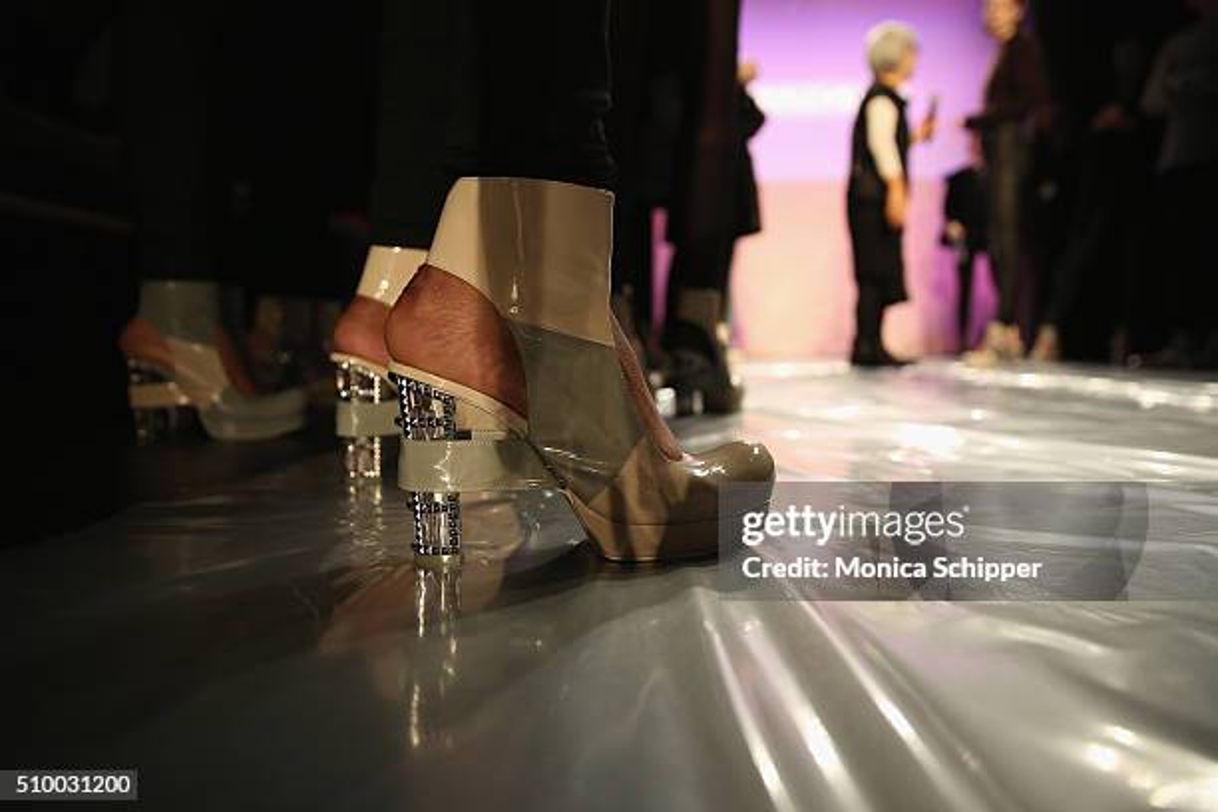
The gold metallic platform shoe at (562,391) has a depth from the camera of 81.6 cm.
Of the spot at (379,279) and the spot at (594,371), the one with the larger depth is the spot at (379,279).
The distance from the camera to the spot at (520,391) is 81.3 cm.
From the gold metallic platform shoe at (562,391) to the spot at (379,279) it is 27.5 cm.
